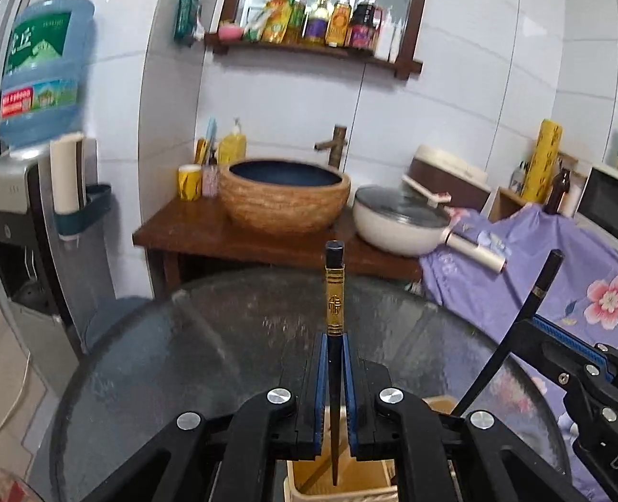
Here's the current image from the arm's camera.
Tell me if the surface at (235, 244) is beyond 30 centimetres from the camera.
Yes
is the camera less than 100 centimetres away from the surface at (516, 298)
Yes
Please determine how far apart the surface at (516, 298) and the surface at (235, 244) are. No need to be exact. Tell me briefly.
About 76 centimetres apart.
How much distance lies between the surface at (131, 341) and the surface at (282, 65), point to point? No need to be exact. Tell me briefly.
It comes to 97 centimetres.
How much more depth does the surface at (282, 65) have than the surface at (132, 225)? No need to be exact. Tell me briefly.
The surface at (282, 65) is 15 centimetres farther back.
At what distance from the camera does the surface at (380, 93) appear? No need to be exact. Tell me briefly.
94 centimetres or so.
